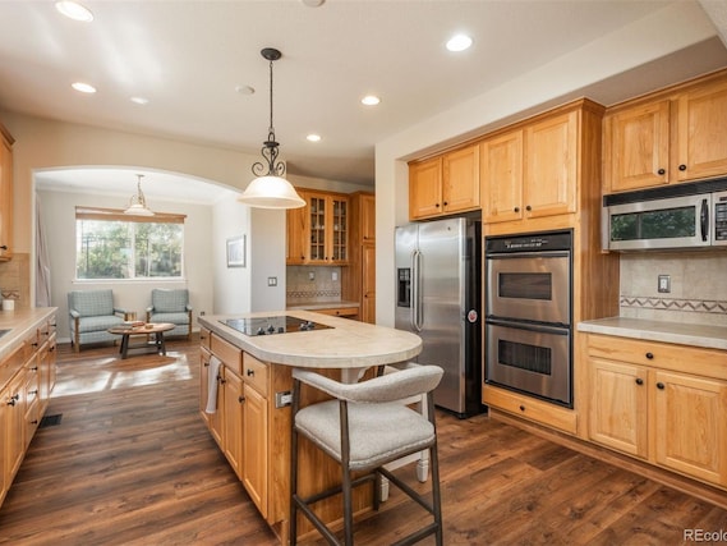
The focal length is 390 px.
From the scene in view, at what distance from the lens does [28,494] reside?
214cm

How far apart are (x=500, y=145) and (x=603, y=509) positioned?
2570 mm

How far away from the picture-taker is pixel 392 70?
2697mm

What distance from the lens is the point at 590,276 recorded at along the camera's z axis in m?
2.74

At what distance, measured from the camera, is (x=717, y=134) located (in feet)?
7.58

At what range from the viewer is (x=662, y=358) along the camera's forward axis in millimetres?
2304

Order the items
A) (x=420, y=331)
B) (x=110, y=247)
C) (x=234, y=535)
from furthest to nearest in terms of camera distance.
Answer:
(x=110, y=247) > (x=420, y=331) > (x=234, y=535)

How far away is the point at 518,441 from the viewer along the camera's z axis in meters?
2.89

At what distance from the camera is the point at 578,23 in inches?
86.7

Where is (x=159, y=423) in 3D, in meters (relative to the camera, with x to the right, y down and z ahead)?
(-1.69, 1.25, 3.16)

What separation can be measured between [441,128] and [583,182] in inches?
51.6

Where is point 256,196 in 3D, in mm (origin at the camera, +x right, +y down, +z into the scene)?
(-664, -473, 2365)

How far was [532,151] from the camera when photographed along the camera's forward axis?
2.95 m

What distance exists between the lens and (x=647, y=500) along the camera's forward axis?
7.14 ft

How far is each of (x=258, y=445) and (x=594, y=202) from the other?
106 inches

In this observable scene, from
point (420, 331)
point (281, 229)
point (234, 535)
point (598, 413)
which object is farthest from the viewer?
point (281, 229)

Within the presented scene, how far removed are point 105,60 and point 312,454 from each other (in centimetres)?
278

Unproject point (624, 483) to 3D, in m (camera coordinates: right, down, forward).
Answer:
(1.56, 1.27, 2.34)

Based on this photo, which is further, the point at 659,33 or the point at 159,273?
the point at 159,273

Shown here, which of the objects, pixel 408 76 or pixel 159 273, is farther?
pixel 159 273

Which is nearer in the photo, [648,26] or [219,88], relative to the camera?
[648,26]

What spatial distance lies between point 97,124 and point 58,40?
1.49 m

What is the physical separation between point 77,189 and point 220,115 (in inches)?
182
